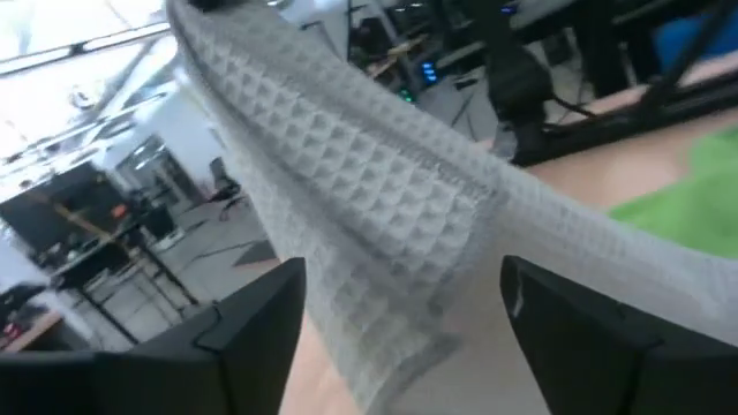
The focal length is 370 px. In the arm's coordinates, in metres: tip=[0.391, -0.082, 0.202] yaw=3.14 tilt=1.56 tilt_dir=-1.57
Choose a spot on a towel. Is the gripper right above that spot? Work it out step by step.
Towel: at (381, 197)
Spot straight below the gripper: below the picture
Offset right in the picture: about 0.002 m
Offset up in the picture: about 0.020 m
Picture right, in the arm's axes = (cos(yaw), sin(yaw)) = (cos(3.14), sin(3.14)) = (-1.000, 0.002)
Picture up, in the arm's axes = (-sin(yaw), cos(yaw)) = (-0.002, -1.000)
Move = offset right * picture right + offset up * picture up = 0.002 * (-1.000, 0.002) + 0.020 * (-0.002, -1.000) = (-0.002, -0.020) m
New position = tip + move = (0.391, -0.082) + (-0.002, -0.020) = (0.389, -0.102) m
Distance to move = sqrt((-0.002)^2 + (-0.020)^2) = 0.02010 m
Lined up (within 0.02 m)? 0.02010 >= 0.02, so no
